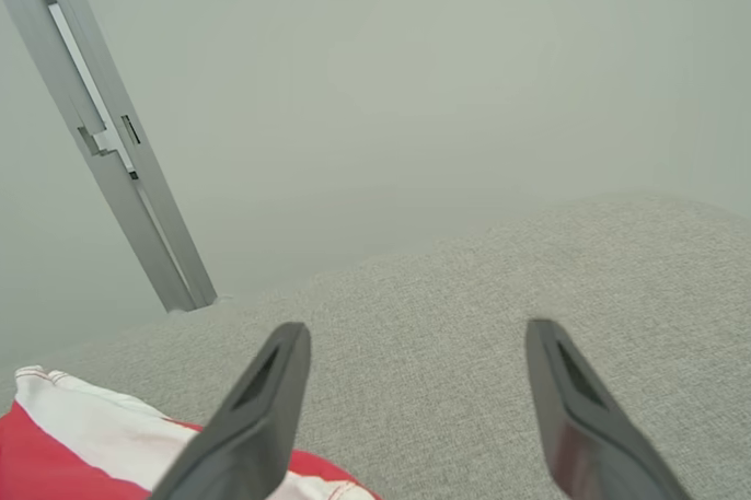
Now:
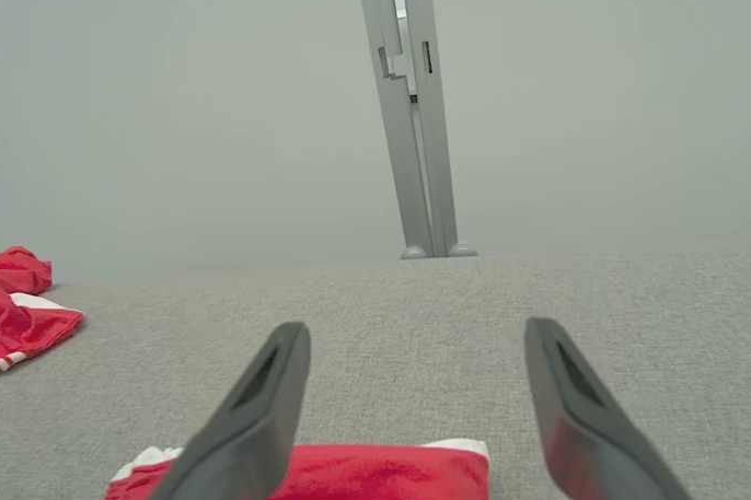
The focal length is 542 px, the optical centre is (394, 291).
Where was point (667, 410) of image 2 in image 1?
[314, 400]
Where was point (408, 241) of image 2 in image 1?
[167, 305]
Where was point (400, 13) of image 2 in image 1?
[92, 92]
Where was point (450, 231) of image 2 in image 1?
[207, 288]
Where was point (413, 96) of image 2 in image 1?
[130, 172]
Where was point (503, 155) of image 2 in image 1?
[233, 207]
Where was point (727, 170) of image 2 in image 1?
[426, 182]
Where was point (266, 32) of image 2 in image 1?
out of view
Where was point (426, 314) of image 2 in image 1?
[129, 375]
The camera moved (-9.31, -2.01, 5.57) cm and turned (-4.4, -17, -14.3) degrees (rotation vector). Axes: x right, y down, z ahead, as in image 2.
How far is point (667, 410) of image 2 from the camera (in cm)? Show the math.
Match in image 1: (314, 400)
Lens distortion: small
Corrected for the turn = (314, 400) rotated by (4.4, 17, 14.3) degrees = (455, 354)
Parallax in x = 455 − 667 = -212 px
Pixels from centre = 455 − 394 = 61 px
Depth = (focal length × move right − pixels from centre × move ahead) ÷ parallax = (542 × (-9.31) − 61 × 5.57) ÷ (-212) = (-5046.02 − 339.77) ÷ (-212) = -5385.79 ÷ (-212) = 25.4 cm
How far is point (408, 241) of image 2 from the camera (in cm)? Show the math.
Match in image 1: (167, 305)
Lens distortion: small
Corrected for the turn = (167, 305) rotated by (4.4, 17, 14.3) degrees = (346, 230)
Parallax in x = 346 − 408 = -62 px
Pixels from centre = 346 − 394 = -48 px
Depth = (focal length × move right − pixels from centre × move ahead) ÷ parallax = (542 × (-9.31) − (-48) × 5.57) ÷ (-62) = (-5046.02 − (-267.36)) ÷ (-62) = -4778.66 ÷ (-62) = 77.1 cm
